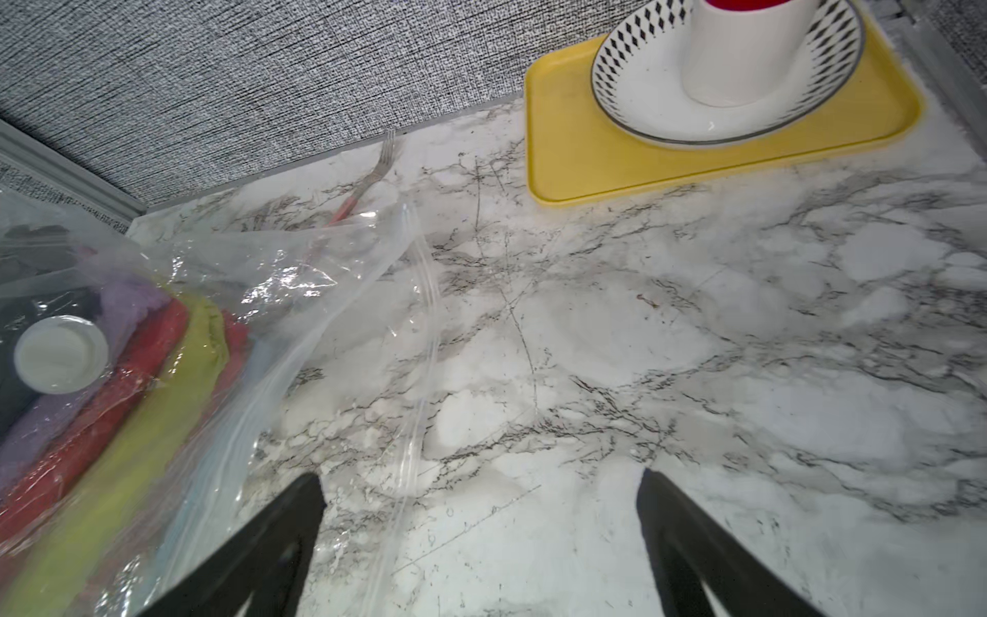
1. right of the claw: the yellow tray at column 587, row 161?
yes
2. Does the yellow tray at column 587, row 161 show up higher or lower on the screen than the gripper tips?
higher
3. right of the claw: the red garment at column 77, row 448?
no
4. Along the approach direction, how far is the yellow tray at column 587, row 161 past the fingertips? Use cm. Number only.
32.4
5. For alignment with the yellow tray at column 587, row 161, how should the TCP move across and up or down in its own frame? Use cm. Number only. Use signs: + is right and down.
[10.9, -4.7]
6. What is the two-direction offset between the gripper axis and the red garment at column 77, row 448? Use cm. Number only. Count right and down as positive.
[-31.0, 12.5]
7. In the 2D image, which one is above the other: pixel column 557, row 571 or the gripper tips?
the gripper tips
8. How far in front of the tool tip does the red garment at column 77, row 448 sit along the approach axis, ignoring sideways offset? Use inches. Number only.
4.8
